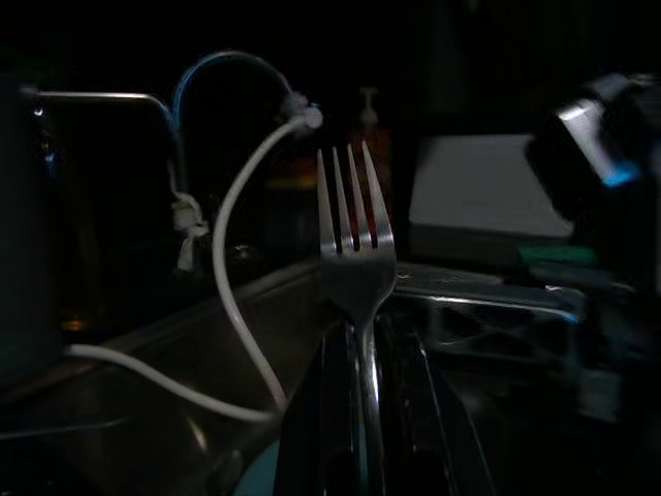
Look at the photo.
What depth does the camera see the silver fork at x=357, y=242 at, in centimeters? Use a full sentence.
The distance from the camera to the silver fork at x=357, y=242 is 12.3 cm.

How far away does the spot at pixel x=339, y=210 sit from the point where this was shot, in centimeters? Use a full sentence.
Along the camera's viewing axis, the spot at pixel x=339, y=210 is 13.1 cm out.

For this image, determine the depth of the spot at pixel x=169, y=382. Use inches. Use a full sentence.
The spot at pixel x=169, y=382 sits 17.2 in from the camera.

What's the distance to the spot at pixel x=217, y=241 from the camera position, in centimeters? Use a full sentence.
The z-distance from the camera to the spot at pixel x=217, y=241 is 43.1 cm.

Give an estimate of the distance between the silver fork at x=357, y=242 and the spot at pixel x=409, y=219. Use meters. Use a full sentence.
In the real scene, the silver fork at x=357, y=242 and the spot at pixel x=409, y=219 are separated by 0.804 m, point to point.

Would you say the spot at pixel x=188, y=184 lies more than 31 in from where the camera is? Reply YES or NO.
NO

